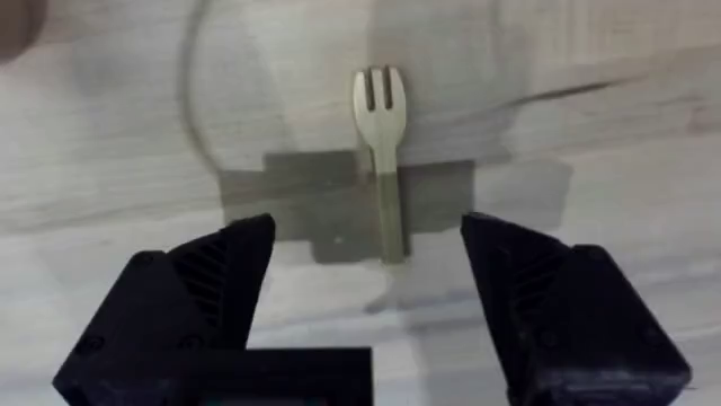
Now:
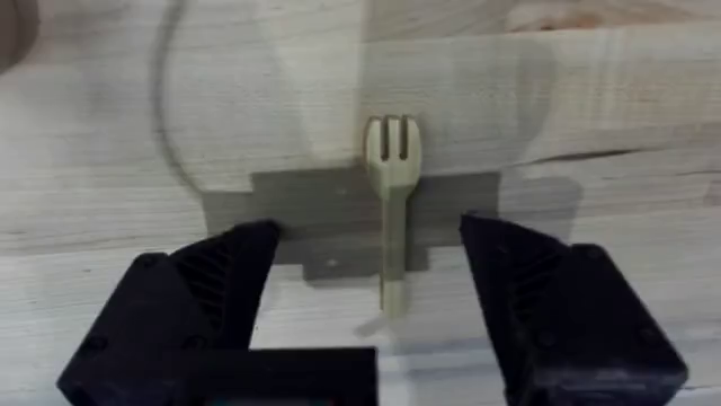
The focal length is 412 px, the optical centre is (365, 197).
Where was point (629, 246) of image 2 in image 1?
[619, 181]
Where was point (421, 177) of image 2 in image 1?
[408, 126]
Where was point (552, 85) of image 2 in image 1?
[525, 24]
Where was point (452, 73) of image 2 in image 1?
[427, 21]
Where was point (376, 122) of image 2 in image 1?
[360, 74]
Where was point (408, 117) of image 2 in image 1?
[390, 67]
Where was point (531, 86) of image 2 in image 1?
[504, 27]
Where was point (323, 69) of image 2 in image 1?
[306, 27]
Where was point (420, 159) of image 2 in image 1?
[406, 108]
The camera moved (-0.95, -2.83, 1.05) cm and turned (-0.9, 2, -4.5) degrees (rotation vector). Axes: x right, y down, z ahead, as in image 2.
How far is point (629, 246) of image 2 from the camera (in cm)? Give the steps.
Same point in image 1: (619, 181)
Lens distortion: small
With the camera's turn undone = (619, 181) rotated by (0.9, -2, 4.5) degrees = (600, 194)
Shift in y = 194 - 246 = -52 px
Pixels from centre = 194 - 197 = -3 px
Depth = (focal length × move down - pixels from centre × move ahead) / shift = (412 × (-2.83) - (-3) × 1.05) / (-52) = (-1165.96 - (-3.15)) / (-52) = -1162.81 / (-52) = 22.4 cm
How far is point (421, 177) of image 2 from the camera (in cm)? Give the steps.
Same point in image 1: (408, 126)
Lens distortion: small
With the camera's turn undone = (408, 126) rotated by (0.9, -2, 4.5) degrees = (399, 123)
Shift in y = 123 - 177 = -54 px
Pixels from centre = 123 - 197 = -74 px
Depth = (focal length × move down - pixels from centre × move ahead) / shift = (412 × (-2.83) - (-74) × 1.05) / (-54) = (-1165.96 - (-77.7)) / (-54) = -1088.26 / (-54) = 20.2 cm
